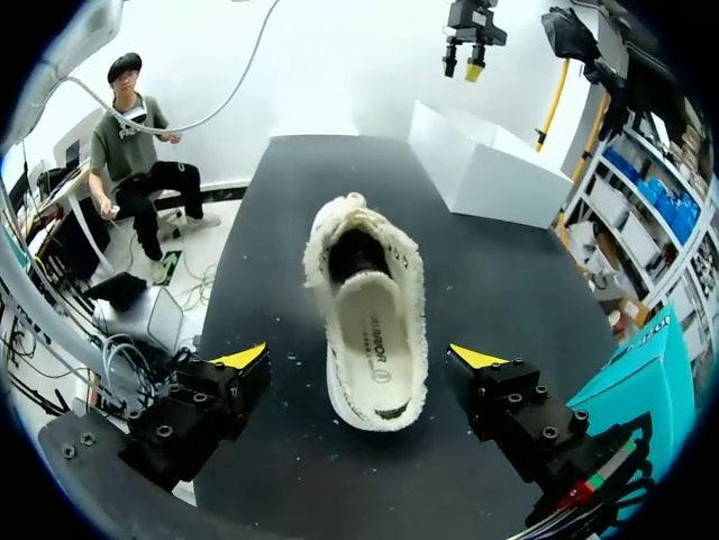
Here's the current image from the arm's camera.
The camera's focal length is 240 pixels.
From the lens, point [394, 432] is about 6.6 in away.
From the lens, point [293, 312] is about 9.4 in away.
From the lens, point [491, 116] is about 50.1 in away.
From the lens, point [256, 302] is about 9.5 in away.
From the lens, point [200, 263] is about 45.6 in away.
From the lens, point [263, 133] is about 51.1 in away.
